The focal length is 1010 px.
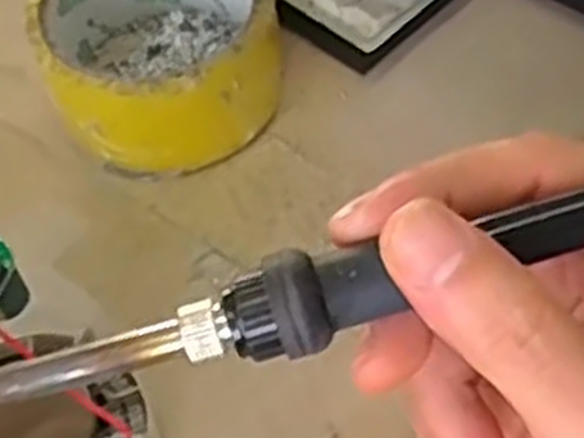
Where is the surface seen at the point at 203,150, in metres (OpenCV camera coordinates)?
(-0.031, -0.024, 0.363)

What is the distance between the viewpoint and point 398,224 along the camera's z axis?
0.651ft

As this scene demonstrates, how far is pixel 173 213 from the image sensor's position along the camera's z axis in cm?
36.6

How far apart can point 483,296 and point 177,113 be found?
0.173m

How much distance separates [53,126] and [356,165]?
0.117 metres

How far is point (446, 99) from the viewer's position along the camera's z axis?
15.18 inches

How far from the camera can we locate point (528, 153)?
0.227 metres

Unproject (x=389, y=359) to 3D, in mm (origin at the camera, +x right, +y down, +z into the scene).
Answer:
(21, 31, 221)

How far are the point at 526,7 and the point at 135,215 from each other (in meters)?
0.176

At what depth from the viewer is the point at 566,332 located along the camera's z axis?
0.199m

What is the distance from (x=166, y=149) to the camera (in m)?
0.358

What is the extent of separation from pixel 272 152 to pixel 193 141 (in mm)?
32

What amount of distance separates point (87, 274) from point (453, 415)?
164mm

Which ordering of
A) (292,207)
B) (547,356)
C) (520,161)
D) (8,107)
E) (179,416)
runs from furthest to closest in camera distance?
(8,107) → (292,207) → (179,416) → (520,161) → (547,356)

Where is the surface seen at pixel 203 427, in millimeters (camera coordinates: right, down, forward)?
(-27, 64, 319)

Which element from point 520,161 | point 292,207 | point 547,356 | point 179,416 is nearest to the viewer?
point 547,356

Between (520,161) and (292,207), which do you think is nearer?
(520,161)

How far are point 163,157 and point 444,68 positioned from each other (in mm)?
116

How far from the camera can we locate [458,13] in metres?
0.406

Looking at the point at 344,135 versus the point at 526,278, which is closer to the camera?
the point at 526,278

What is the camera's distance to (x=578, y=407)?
199 millimetres

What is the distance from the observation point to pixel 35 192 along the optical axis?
0.377 metres

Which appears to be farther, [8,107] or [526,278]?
[8,107]
